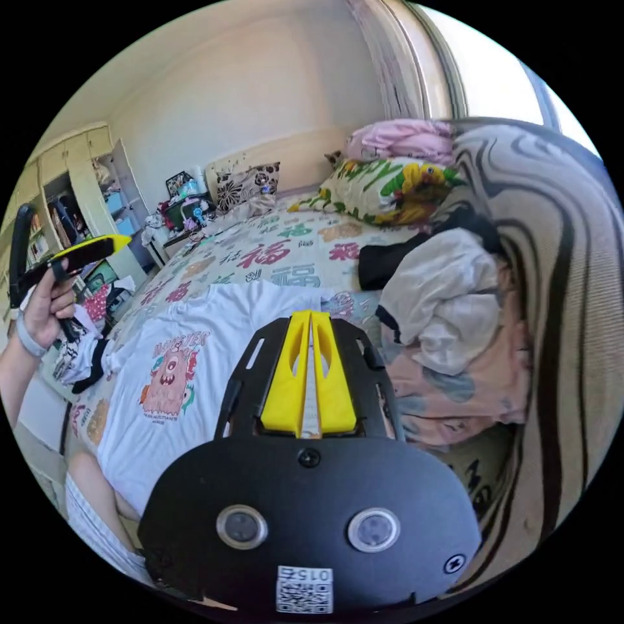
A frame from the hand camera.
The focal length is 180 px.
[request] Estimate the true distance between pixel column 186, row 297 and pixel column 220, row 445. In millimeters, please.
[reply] 682 millimeters.
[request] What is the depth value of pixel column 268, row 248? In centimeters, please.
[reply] 67.6 centimeters.
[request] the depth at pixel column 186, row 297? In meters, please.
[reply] 0.570 meters.
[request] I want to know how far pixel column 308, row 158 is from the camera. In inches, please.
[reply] 53.3 inches.
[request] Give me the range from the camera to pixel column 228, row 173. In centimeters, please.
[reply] 136.8 centimeters.
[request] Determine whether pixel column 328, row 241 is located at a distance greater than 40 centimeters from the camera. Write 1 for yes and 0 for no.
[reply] 1
